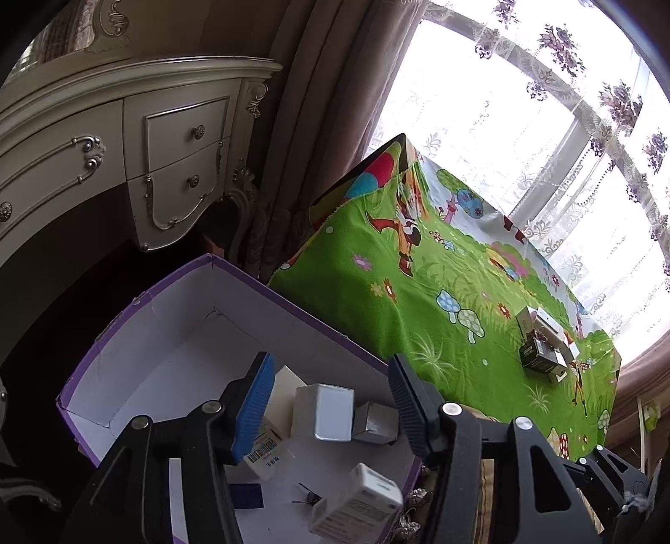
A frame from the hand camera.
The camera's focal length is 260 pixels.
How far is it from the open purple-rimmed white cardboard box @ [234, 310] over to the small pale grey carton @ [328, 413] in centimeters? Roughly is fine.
19 cm
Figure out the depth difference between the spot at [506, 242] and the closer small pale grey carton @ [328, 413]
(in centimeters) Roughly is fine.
46 cm
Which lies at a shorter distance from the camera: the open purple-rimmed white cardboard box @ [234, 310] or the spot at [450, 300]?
the open purple-rimmed white cardboard box @ [234, 310]
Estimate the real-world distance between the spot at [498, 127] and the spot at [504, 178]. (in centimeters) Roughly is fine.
17 cm
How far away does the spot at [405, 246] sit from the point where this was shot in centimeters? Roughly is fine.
42 cm
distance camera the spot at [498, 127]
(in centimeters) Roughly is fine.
55 cm
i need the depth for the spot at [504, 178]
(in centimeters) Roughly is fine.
65 cm
